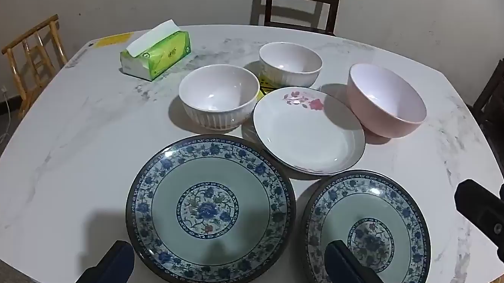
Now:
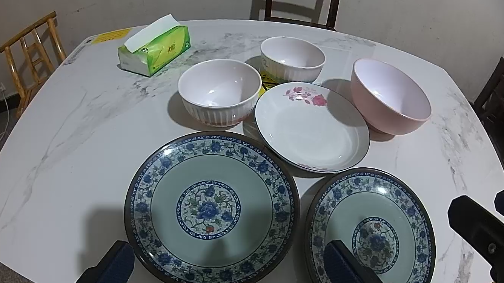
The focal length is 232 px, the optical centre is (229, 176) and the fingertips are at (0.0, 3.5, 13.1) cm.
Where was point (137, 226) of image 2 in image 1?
[138, 225]
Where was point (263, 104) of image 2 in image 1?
[261, 108]
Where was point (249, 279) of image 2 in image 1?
[246, 276]
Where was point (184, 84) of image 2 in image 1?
[184, 88]
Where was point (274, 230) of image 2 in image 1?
[270, 230]
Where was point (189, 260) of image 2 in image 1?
[188, 258]
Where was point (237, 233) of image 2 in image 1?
[235, 233]
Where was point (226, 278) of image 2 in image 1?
[224, 276]
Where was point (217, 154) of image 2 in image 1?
[217, 157]
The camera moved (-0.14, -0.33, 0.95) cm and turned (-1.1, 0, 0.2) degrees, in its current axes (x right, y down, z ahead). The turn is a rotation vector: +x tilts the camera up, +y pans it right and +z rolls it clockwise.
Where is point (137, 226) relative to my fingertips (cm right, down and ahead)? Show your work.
In image 1: (138, 225)
Lens distortion: small
Corrected for the turn = (138, 225) rotated by (1.1, 0, -0.2) degrees = (139, 221)
Disparity in y = 221 - 226 = -5 px, too small to triangulate
Estimated depth ~ 24.1 cm
Right of the camera ~ -10.3 cm
Down from the camera ~ 5.7 cm
Offset = (right, down, depth) - fingertips = (-10.3, 5.7, 24.1) - (0.0, 3.5, 13.1) = (-10.3, 2.2, 11.0) cm
Is that point where the fingertips would close? no
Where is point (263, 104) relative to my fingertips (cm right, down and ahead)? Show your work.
In image 1: (261, 108)
Lens distortion: small
Corrected for the turn = (261, 108) rotated by (1.1, 0, -0.2) degrees = (261, 103)
Disparity in x = 261 - 263 = -2 px, too small to triangulate
Estimated depth ~ 32.3 cm
Right of the camera ~ 5.0 cm
Down from the camera ~ -10.4 cm
Offset = (right, down, depth) - fingertips = (5.0, -10.4, 32.3) - (0.0, 3.5, 13.1) = (5.0, -13.9, 19.2) cm
Is that point where the fingertips would close? no
